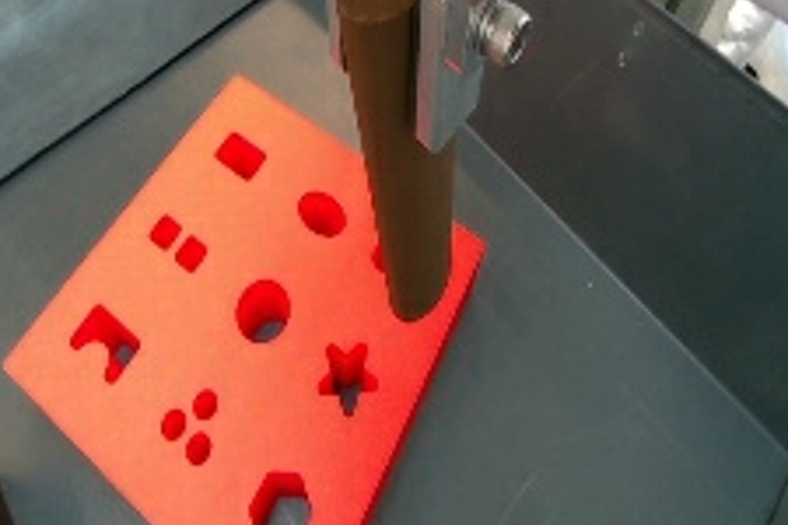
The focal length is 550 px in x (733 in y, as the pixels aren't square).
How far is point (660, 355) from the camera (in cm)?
40.8
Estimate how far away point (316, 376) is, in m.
0.342
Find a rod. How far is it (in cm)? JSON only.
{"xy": [408, 162], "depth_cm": 15.6}
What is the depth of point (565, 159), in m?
0.437
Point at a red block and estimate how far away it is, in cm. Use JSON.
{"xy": [180, 337], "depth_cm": 35.0}
